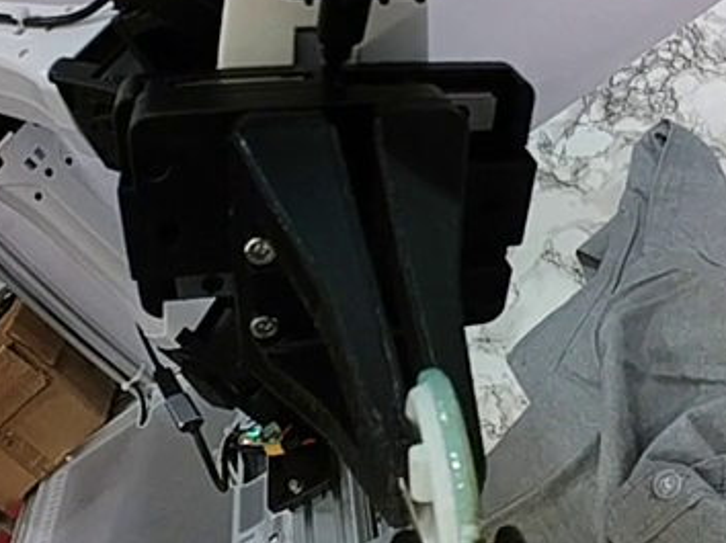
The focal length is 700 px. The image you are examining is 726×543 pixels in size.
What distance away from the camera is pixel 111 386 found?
0.893m

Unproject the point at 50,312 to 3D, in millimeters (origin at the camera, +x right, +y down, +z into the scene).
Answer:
(-375, 55, 786)

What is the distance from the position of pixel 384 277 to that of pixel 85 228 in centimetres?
40.2

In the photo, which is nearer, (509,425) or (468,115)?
(468,115)

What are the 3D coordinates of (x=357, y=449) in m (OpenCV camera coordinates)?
(-0.001, 0.031, 0.119)

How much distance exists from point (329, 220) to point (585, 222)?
440mm

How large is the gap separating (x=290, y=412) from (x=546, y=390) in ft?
0.778

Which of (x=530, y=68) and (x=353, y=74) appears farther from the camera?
(x=530, y=68)

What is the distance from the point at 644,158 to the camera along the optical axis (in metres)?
0.456

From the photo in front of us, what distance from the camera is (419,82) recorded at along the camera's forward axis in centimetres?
16.5

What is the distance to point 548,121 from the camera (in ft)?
2.163

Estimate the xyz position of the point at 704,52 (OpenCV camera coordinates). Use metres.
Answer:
(0.311, -0.198, 0.564)

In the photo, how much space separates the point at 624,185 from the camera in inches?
20.51

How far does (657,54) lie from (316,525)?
0.524m

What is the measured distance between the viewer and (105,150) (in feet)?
0.944

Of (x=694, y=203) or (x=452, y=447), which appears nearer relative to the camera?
(x=452, y=447)

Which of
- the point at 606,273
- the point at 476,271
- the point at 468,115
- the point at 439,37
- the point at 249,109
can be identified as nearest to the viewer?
the point at 249,109

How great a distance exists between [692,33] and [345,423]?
619 millimetres

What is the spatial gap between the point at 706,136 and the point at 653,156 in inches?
3.37

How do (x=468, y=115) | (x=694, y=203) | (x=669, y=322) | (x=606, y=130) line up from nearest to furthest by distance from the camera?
(x=468, y=115), (x=669, y=322), (x=694, y=203), (x=606, y=130)

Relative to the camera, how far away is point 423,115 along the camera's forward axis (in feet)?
0.467

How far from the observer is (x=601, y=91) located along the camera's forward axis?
63.6cm

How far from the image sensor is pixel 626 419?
319 mm
